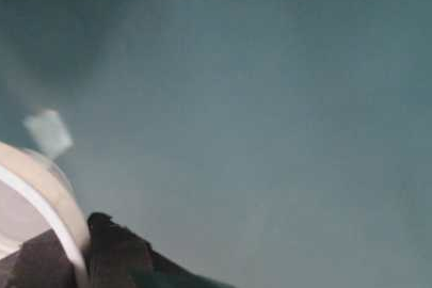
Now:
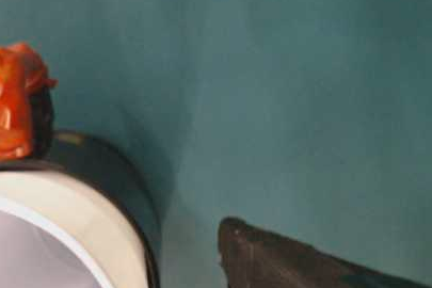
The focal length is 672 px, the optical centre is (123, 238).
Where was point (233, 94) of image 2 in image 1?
out of view
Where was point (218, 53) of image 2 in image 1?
out of view
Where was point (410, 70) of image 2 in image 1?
out of view
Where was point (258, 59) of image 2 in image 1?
out of view
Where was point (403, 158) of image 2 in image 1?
out of view
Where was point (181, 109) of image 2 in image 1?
out of view
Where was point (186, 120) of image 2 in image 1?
out of view
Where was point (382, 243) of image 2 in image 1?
out of view
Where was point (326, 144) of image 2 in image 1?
out of view
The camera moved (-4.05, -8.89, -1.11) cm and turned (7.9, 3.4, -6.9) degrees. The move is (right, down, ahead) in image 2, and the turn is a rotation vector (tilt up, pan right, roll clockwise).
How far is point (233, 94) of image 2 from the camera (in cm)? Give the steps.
In image 1: out of view, so can't triangulate
Depth by eye ~ 22.0 cm
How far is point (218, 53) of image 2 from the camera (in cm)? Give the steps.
In image 1: out of view, so can't triangulate
Depth by eye ~ 21.6 cm
